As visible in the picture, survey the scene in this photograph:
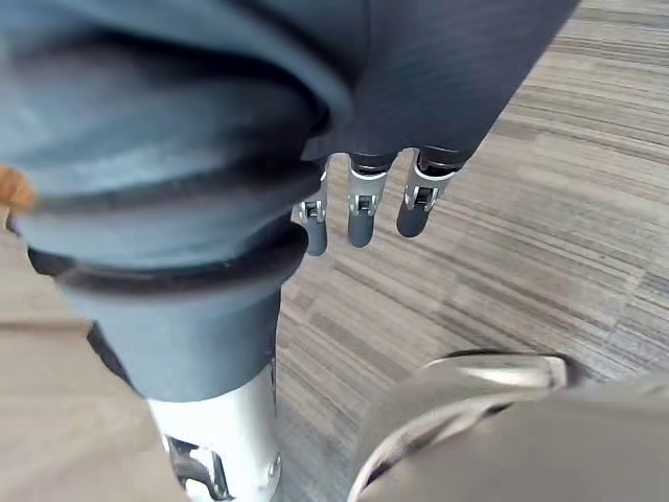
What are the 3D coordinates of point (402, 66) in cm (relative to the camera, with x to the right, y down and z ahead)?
(1.4, -3.7, 5.9)

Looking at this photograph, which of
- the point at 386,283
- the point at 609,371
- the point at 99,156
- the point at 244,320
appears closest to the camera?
the point at 99,156

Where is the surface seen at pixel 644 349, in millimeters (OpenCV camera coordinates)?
(432, 116, 424)

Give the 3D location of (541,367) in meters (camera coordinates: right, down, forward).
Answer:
(0.317, 0.152, 0.466)

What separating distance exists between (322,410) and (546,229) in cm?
49.4

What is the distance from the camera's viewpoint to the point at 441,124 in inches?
3.22

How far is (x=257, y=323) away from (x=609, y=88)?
2.380ft

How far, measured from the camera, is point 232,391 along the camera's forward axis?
0.211ft

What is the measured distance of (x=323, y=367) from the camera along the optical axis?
0.612 metres

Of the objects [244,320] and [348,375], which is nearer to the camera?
[244,320]

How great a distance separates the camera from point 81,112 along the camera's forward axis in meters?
0.035

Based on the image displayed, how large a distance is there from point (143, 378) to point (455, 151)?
101mm

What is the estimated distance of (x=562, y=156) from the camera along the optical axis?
516mm

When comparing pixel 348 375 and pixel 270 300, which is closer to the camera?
pixel 270 300

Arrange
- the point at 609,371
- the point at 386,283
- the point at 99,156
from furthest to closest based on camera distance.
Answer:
the point at 386,283 > the point at 609,371 > the point at 99,156

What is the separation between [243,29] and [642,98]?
728mm

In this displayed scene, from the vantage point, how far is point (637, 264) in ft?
1.473

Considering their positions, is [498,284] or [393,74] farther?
[498,284]

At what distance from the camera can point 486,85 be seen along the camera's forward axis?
0.225 feet

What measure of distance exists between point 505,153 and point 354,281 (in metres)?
0.351

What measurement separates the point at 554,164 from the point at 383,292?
0.353 metres

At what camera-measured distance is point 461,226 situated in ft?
1.834

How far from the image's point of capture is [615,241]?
0.464 meters
